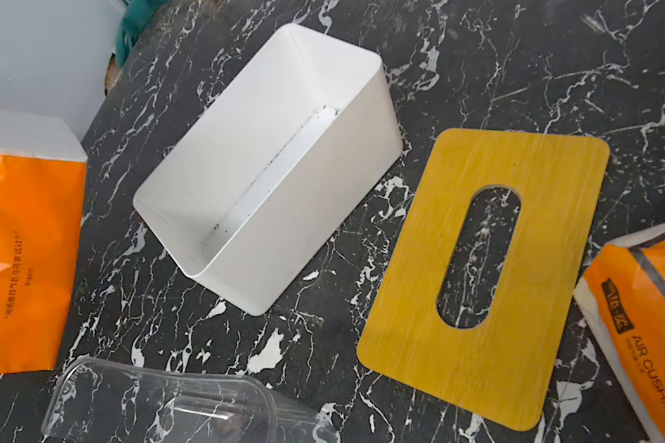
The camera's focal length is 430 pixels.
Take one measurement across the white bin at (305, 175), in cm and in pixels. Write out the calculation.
Real size ≈ 16.0 cm
Edges: (212, 104), (344, 219)
Size in the image = √((344 - 212)² + (219 - 104)²) = 175 px
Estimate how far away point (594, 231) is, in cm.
29.4
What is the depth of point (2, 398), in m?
0.505
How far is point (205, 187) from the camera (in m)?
0.433
